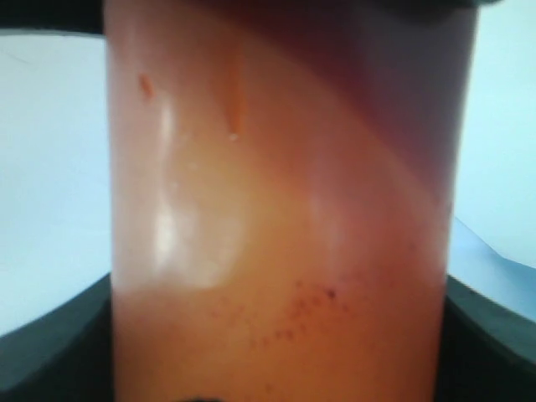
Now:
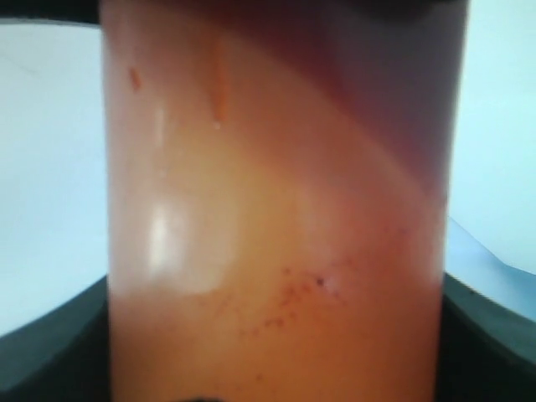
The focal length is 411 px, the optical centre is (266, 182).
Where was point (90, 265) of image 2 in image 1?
[87, 257]
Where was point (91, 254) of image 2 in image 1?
[88, 246]
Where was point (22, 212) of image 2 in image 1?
[17, 204]
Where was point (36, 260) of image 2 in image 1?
[32, 253]
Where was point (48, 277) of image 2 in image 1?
[44, 270]
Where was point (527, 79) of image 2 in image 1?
[527, 70]
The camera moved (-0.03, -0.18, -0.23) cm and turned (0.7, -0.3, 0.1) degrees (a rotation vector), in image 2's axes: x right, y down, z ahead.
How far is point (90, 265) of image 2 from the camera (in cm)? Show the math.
In image 1: (87, 257)
Lens distortion: small
Without the rotation = (87, 257) rotated by (-0.7, 0.3, -0.1) degrees = (89, 262)
Parallax in y = 262 - 265 = -3 px, too small to triangulate
Estimated depth ≈ 34.8 cm
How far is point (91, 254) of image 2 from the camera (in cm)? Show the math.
In image 1: (88, 246)
Lens distortion: small
Without the rotation = (88, 246) rotated by (-0.7, 0.3, -0.1) degrees = (90, 251)
Parallax in y = 251 - 254 = -3 px, too small to triangulate
Estimated depth ≈ 34.8 cm
